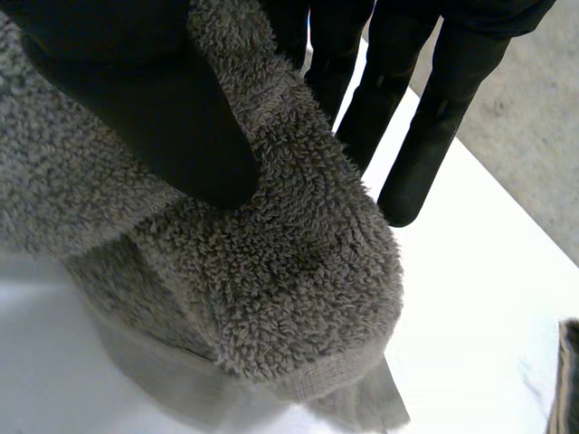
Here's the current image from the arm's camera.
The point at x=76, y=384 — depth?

It's 114 millimeters away.

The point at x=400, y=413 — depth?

It's 179 millimeters away.

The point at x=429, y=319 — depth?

It's 242 millimeters away.

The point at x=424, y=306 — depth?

It's 248 millimeters away.

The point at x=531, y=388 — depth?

It's 257 millimeters away.

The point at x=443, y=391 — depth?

It's 207 millimeters away.

